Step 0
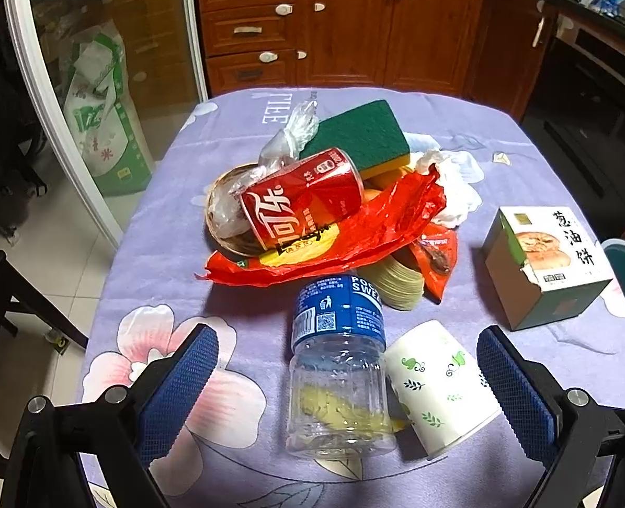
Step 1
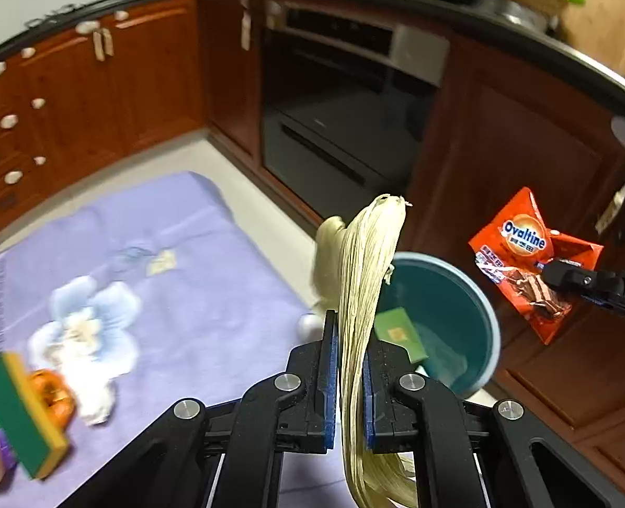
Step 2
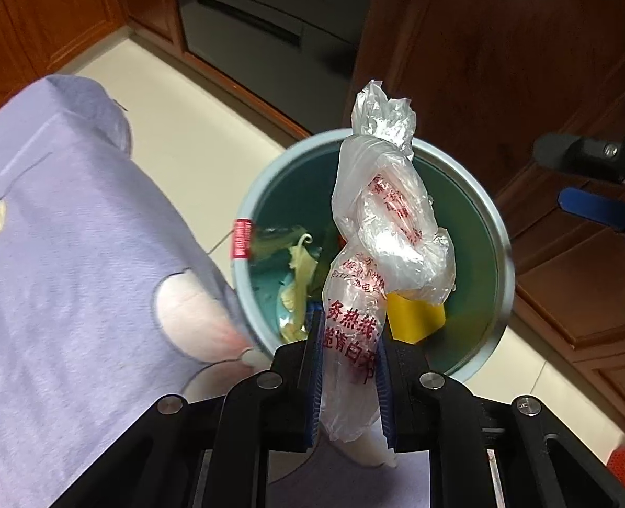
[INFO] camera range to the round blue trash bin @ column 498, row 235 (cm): 25.0
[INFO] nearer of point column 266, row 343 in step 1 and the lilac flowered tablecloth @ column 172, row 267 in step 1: point column 266, row 343 in step 1
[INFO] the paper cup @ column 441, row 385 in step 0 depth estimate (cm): 17.1
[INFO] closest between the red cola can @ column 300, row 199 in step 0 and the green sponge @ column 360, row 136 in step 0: red cola can
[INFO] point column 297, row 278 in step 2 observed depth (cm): 41.0
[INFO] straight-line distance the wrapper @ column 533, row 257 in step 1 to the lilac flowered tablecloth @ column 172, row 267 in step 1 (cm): 36.8
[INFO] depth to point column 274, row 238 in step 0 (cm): 25.5
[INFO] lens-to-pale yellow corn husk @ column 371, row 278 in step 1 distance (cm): 10.5
